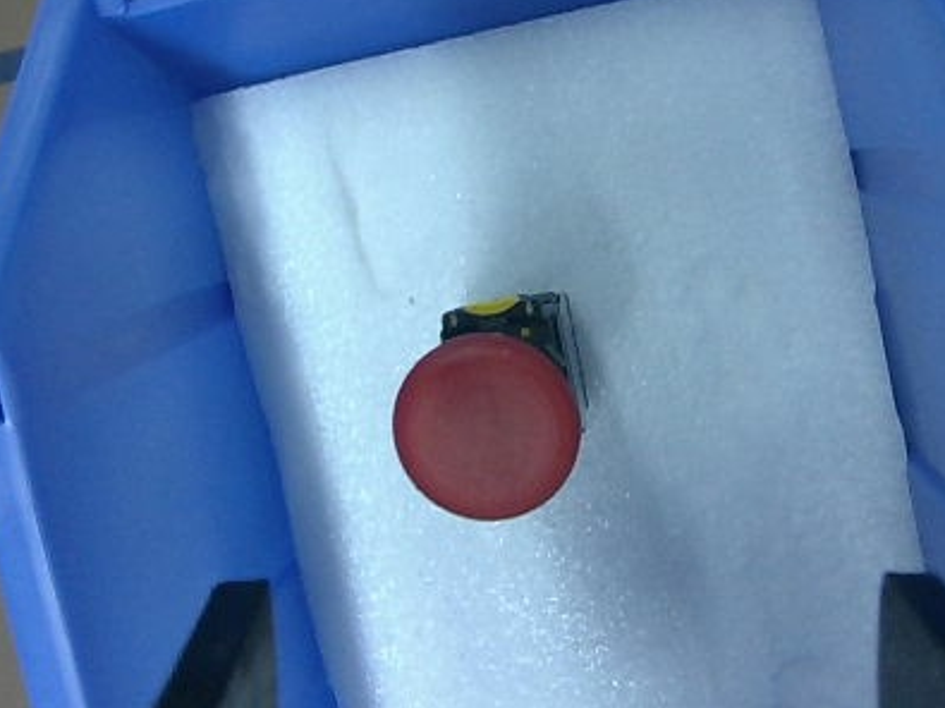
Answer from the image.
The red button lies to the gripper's left.
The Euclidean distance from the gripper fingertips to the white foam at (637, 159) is 0.153 metres.
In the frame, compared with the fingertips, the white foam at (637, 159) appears higher.
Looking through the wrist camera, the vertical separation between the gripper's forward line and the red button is 0.010 metres up.
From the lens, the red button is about 0.221 metres away.
